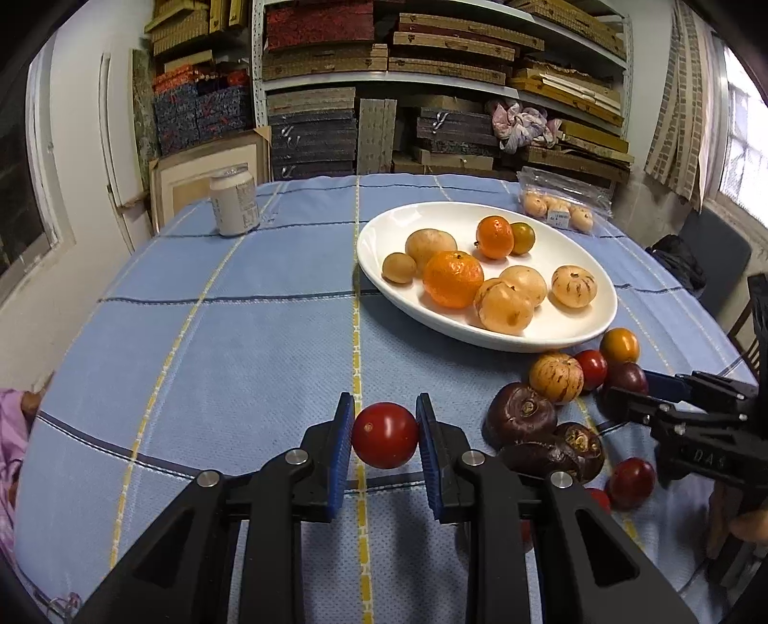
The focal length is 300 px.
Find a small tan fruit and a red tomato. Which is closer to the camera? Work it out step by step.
Small tan fruit: pixel (398, 267), depth ≈ 23.9 cm
Red tomato: pixel (385, 432), depth ≈ 10.4 cm
Depths: 10.4 < 23.9
Answer: red tomato
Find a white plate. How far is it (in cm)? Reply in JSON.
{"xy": [556, 328], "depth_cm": 21.9}
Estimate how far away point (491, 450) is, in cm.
15.4
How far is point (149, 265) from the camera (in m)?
0.295
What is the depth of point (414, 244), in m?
0.244
